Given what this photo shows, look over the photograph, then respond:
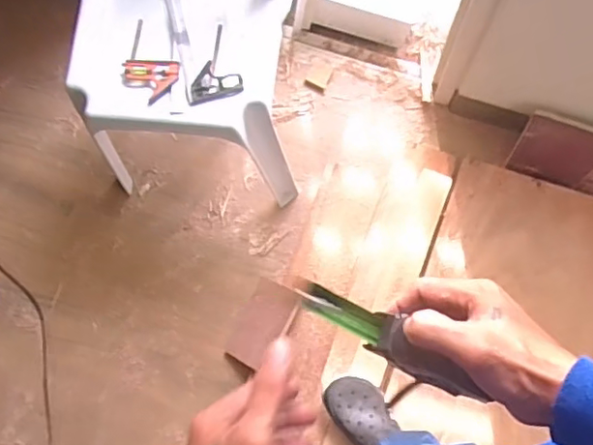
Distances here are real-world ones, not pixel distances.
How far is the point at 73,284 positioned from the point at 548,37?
1233 millimetres

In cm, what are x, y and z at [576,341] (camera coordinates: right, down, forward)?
(62.4, 26.4, 134.5)

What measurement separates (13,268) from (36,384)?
28.6 cm

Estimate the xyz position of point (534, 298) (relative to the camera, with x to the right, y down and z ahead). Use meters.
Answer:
(0.535, 0.171, 1.355)

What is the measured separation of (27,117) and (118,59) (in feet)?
1.784

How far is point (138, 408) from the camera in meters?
1.352

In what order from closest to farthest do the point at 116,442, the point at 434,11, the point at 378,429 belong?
the point at 378,429 → the point at 116,442 → the point at 434,11

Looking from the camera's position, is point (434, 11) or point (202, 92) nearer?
point (202, 92)

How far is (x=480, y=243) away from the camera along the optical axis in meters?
1.369

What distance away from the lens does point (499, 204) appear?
4.512ft

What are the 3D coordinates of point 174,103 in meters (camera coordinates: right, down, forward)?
(-0.218, -0.212, 1.078)

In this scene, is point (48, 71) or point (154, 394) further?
point (48, 71)

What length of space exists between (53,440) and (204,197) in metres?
0.657

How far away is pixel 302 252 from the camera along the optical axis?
1.440 meters

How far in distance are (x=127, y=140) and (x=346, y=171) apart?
1.772 feet

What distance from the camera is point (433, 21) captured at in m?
1.559

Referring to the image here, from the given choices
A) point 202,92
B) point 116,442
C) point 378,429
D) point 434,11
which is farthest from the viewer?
point 434,11

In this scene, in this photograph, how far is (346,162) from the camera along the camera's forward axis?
4.776 ft

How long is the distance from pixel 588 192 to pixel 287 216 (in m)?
0.688

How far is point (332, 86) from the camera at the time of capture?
150.6 centimetres

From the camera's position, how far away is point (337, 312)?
44.8 centimetres

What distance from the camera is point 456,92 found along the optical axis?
1.403m

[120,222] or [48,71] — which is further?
[48,71]
